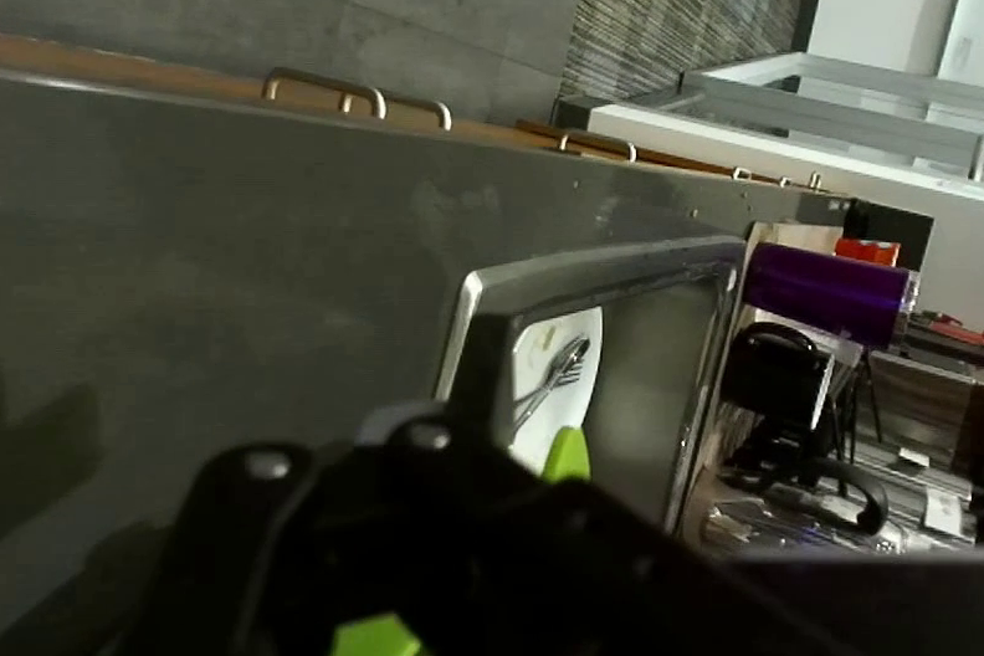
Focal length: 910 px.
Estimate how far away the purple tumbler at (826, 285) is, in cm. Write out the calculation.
Real size ≈ 7.3 cm
Endpoints: (818, 328), (833, 256)
Size in the image = √((833 - 818)² + (328 - 256)²) = 74 px
Distance = focal length × real size / size in the image = 910 × 7.3 / 74 = 89.8 cm
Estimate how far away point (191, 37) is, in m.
1.246
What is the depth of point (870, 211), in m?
2.016
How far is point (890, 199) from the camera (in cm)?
219.0
